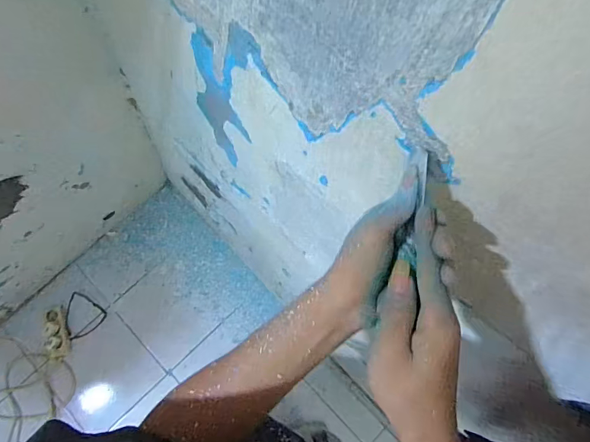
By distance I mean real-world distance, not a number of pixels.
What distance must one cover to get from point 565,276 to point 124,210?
1383 millimetres

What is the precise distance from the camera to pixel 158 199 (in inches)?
58.22

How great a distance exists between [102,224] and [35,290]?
1.021 feet

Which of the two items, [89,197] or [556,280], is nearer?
[556,280]

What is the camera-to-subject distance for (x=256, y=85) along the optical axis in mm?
482

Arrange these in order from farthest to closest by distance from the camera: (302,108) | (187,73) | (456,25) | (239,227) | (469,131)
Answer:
(239,227) > (187,73) > (302,108) > (469,131) > (456,25)

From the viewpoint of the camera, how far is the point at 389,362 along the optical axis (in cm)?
30.5

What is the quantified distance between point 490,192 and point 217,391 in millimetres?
280

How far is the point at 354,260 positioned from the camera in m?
0.335

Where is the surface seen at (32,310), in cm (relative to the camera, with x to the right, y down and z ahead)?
(-87.5, 29.7, 132.0)

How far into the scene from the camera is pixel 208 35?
19.14 inches

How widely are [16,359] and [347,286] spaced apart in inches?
55.30

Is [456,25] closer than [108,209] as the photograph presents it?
Yes

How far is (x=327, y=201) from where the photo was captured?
54.7cm

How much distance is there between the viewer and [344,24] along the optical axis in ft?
1.024

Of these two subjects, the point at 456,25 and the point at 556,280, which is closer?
the point at 456,25

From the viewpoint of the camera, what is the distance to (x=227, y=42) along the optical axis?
0.465m

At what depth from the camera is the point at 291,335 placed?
1.180 feet

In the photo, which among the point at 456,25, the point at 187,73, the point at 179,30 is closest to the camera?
the point at 456,25

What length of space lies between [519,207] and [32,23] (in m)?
0.866

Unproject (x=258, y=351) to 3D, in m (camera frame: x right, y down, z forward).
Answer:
(-0.033, 0.115, 0.366)

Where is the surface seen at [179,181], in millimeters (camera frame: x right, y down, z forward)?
(-358, -121, 1262)

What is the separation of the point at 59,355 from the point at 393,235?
1355 mm
